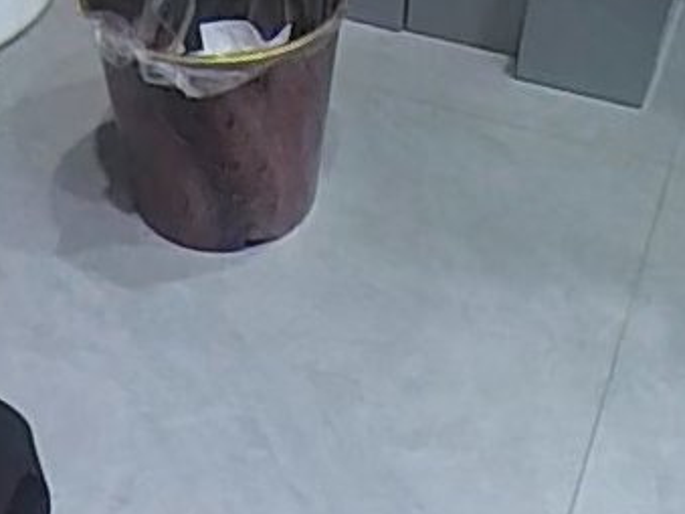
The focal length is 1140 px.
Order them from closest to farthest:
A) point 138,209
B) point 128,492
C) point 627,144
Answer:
point 128,492, point 138,209, point 627,144

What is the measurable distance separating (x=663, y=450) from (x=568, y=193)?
12.44 inches

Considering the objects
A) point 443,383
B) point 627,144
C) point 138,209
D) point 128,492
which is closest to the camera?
point 128,492

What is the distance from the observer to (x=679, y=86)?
135.7cm

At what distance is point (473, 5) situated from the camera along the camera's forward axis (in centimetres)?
134.2

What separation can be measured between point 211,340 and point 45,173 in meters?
0.31

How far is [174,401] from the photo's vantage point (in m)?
1.02

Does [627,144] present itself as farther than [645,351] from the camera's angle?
Yes

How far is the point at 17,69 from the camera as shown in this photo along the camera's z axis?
4.468 feet

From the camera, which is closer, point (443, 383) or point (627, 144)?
point (443, 383)

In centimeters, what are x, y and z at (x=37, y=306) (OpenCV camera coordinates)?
(-29.7, 4.8, 108.5)

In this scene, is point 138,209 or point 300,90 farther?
point 138,209

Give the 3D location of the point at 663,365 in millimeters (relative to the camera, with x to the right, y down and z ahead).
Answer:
(294, 99, 1078)

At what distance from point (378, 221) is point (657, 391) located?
1.061 ft

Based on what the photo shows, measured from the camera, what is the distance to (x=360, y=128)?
131.6 cm

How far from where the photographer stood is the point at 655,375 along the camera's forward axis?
1.07 m

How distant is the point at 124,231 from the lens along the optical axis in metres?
1.18

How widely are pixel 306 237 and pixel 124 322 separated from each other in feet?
0.69

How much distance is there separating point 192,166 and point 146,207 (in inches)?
5.04

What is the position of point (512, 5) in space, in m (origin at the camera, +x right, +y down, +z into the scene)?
(0.194, -0.289, 1.315)

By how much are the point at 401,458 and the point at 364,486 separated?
4.3 cm

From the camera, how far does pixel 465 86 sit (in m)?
1.38

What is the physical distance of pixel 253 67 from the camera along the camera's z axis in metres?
0.96
